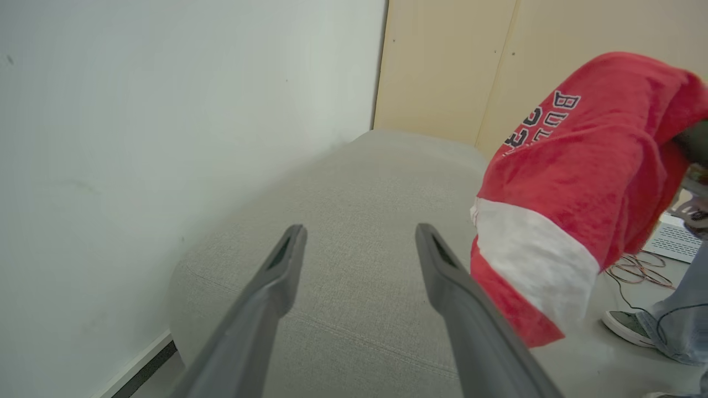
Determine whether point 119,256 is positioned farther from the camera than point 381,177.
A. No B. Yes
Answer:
A.
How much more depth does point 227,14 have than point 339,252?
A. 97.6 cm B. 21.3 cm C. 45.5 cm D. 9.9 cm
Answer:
D.
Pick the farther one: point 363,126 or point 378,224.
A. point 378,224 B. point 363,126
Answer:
B.
